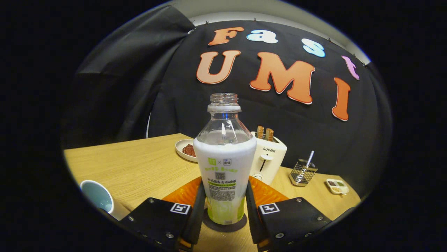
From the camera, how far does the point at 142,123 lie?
33.14 inches

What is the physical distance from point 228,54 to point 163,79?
0.660 m

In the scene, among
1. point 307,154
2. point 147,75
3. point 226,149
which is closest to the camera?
point 226,149

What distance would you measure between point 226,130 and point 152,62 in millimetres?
1137

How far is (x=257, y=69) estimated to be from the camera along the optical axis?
1.716 feet

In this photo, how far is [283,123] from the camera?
1.649 feet

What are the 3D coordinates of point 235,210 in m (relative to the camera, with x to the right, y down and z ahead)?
(0.011, 0.108, 0.104)

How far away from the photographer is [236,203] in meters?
0.101

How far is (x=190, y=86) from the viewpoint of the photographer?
0.714 metres

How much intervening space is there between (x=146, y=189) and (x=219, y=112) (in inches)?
9.18

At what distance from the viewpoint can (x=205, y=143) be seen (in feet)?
0.273

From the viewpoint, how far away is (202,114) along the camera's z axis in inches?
26.83

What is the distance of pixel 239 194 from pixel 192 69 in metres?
0.880

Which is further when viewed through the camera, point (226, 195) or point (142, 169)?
point (142, 169)

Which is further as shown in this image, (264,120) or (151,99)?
(151,99)

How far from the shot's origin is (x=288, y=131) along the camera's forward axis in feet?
1.629

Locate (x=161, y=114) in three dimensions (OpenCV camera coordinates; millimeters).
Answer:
(-561, -163, 857)

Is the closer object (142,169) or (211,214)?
(211,214)

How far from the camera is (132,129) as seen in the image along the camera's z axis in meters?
0.773

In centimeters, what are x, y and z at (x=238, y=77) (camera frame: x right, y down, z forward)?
(6.7, -33.8, 56.9)

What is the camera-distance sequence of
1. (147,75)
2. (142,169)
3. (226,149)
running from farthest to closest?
1. (147,75)
2. (142,169)
3. (226,149)

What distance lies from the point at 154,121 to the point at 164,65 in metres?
0.629

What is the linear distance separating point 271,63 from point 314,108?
35.2 cm
